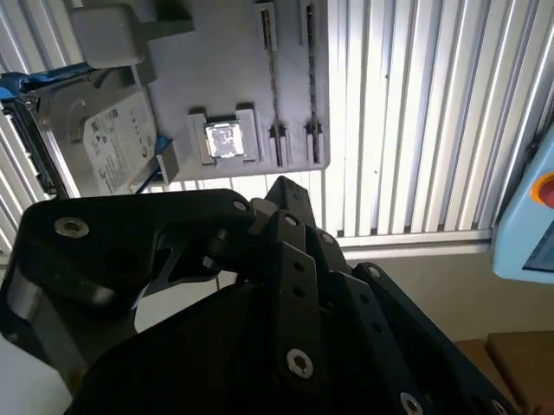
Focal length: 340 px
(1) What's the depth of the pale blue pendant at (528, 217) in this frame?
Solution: 360 millimetres
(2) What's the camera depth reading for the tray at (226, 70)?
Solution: 313 millimetres
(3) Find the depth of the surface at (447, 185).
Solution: 382 millimetres
